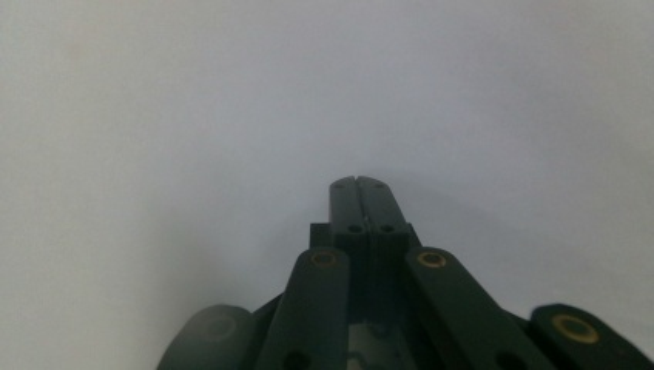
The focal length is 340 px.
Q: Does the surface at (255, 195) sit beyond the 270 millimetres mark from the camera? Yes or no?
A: No
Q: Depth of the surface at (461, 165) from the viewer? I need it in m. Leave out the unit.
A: 0.111
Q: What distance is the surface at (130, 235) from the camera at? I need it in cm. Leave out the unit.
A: 13.4
